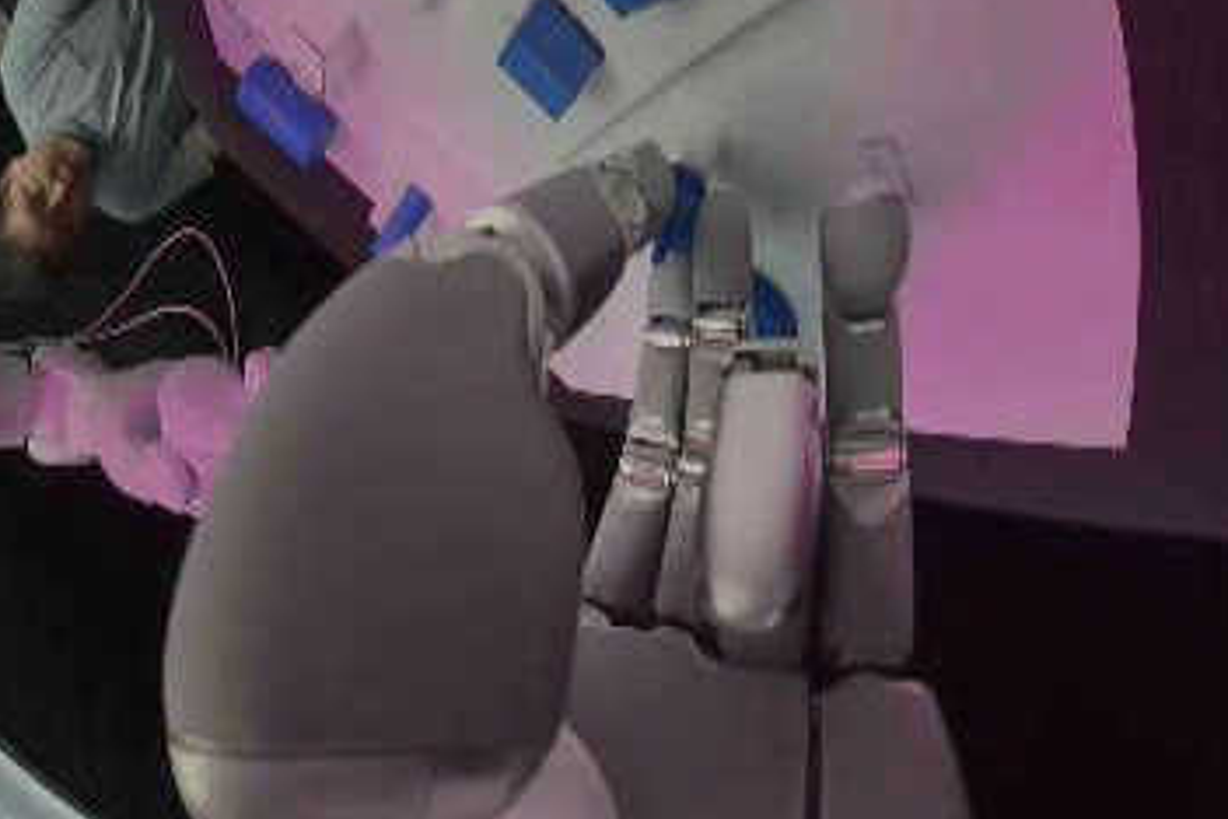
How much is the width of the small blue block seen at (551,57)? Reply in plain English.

About 2 cm.

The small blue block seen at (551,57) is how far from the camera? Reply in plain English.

Roughly 11 cm.

